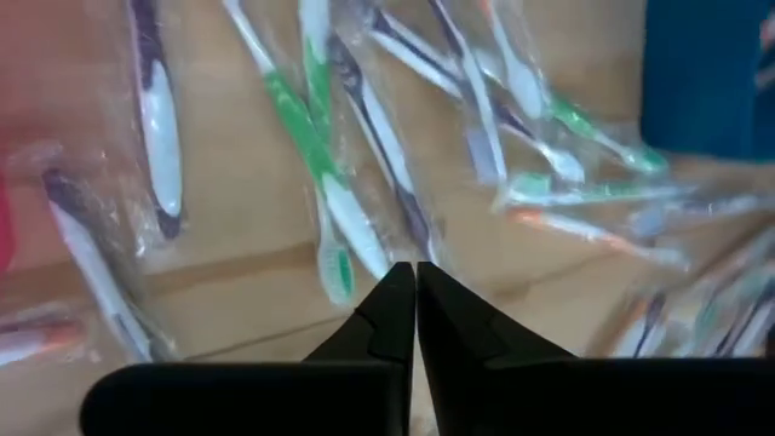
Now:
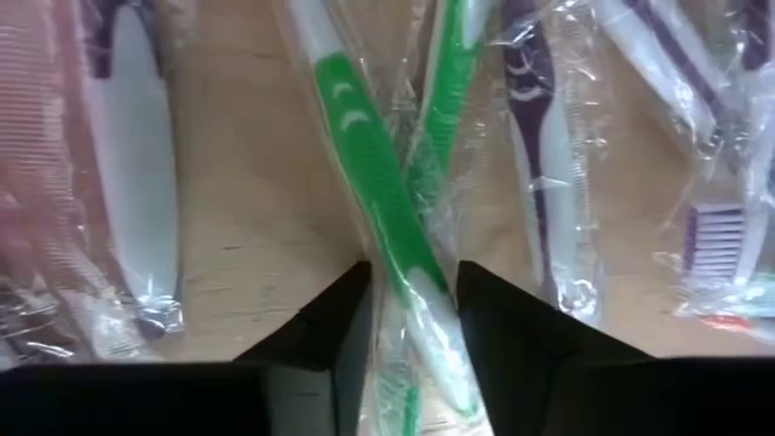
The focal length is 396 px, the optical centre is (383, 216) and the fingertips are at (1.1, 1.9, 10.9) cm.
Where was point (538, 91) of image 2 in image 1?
[355, 81]
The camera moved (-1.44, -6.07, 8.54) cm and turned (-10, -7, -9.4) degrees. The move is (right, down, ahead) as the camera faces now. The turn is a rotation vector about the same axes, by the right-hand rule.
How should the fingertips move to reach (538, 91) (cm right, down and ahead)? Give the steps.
In image 1: (355, 81)
Lens distortion: small
With the camera's turn undone = (355, 81) rotated by (10, 7, 9.4) degrees = (433, -1)
Disparity in x = 433 − 538 = -105 px
Pixels from centre = 433 − 383 = 50 px
Depth = (focal length × move right − pixels from centre × move ahead) / disparity = (396 × (-1.44) − 50 × 8.54) / (-105) = (-570.24 − 427) / (-105) = -997.24 / (-105) = 9.5 cm
Right of the camera = (x − centre x) × depth / focal length = (538 − 383) × 9.5 / 396 = 3.7 cm
Down from the camera = (y − centre y) × depth / focal length = (91 − 216) × 9.5 / 396 = -3.0 cm
Offset = (right, down, depth) − fingertips = (3.7, -3.0, 9.5) − (1.1, 1.9, 10.9) = (2.6, -4.9, -1.4) cm
Between the fingers? no
